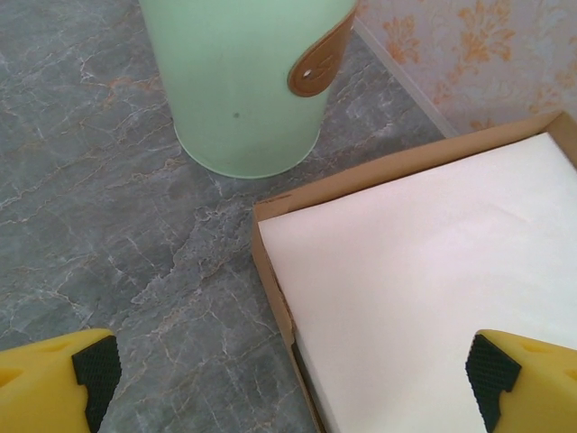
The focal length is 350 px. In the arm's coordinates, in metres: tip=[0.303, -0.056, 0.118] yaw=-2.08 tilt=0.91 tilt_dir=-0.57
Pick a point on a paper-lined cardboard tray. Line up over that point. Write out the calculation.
Paper-lined cardboard tray: at (271, 262)
Spot straight below the gripper: (277, 365)
Error right in the image ≈ -0.006 m
Error up in the image ≈ 0.043 m
Image right, in the arm's axes = (cos(yaw), sin(yaw)) = (cos(-2.08), sin(-2.08)) = (-0.487, -0.873)
Image up, in the arm's axes = (-sin(yaw), cos(yaw)) = (0.873, -0.487)
Move = error right * image right + error up * image up = -0.006 * (-0.487, -0.873) + 0.043 * (0.873, -0.487) = (0.040, -0.016) m
Goal = tip + move = (0.303, -0.056) + (0.040, -0.016) = (0.343, -0.072) m
Length of the move = sqrt(0.040^2 + (-0.016)^2) = 0.043 m
Lined up before moving (within 0.02 m)? 0.043 >= 0.02, so no
